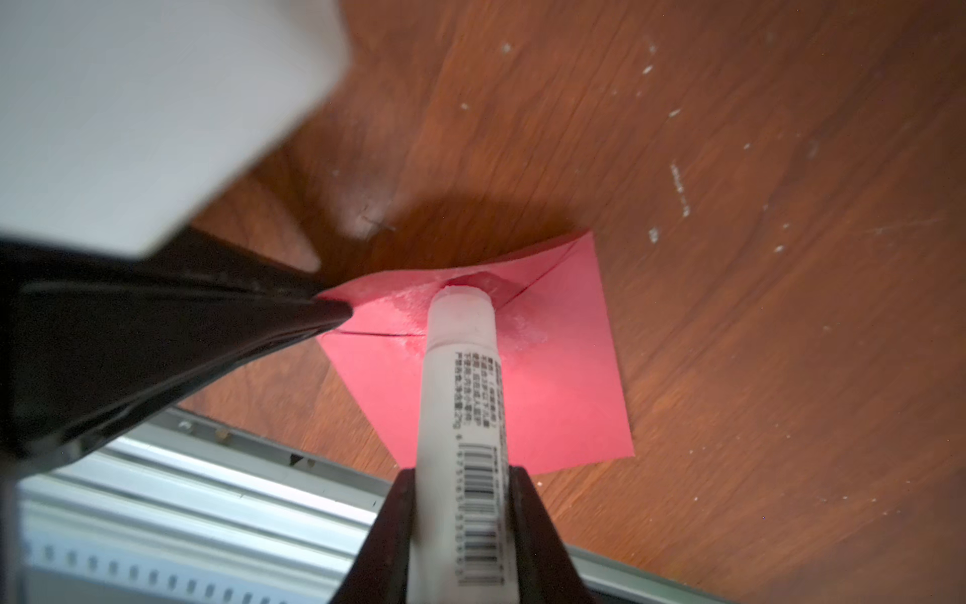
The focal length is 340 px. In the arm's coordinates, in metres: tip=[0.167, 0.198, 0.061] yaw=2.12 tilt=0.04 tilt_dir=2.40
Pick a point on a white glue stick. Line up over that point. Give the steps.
White glue stick: pixel (461, 544)
Spot straight below the gripper: (464, 367)
Gap right in the image ≈ -0.002 m
Gap up in the image ≈ 0.015 m (measured parallel to the ground, though from here the point appears below the landing spot)
Image right, in the arm's axes = (cos(yaw), sin(yaw)) = (cos(2.12), sin(2.12)) = (-0.522, 0.853)
Image up, in the arm's axes = (-sin(yaw), cos(yaw)) = (-0.853, -0.522)
Move = gap right × image right + gap up × image up = -0.002 × (-0.522, 0.853) + 0.015 × (-0.853, -0.522) = (-0.012, -0.010) m
New position = tip + move = (0.167, 0.198) + (-0.012, -0.010) = (0.155, 0.188) m
Distance to move = √((-0.012)² + (-0.010)²) = 0.016 m
Lined up before the move (within 0.02 m)? 0.016 < 0.02, so yes
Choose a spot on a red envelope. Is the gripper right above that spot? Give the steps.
Red envelope: pixel (568, 429)
Spot straight below the gripper: (464, 367)
Gap right in the image ≈ 0.050 m
Gap up in the image ≈ -0.034 m
Image right, in the arm's axes = (cos(yaw), sin(yaw)) = (cos(2.12), sin(2.12)) = (-0.522, 0.853)
Image up, in the arm's axes = (-sin(yaw), cos(yaw)) = (-0.853, -0.522)
Move = gap right × image right + gap up × image up = 0.050 × (-0.522, 0.853) + (-0.034) × (-0.853, -0.522) = (0.003, 0.060) m
New position = tip + move = (0.167, 0.198) + (0.003, 0.060) = (0.170, 0.258) m
Distance to move = √(0.003² + 0.060²) = 0.060 m
Lined up (within 0.02 m)? 0.060 ≥ 0.02, so no
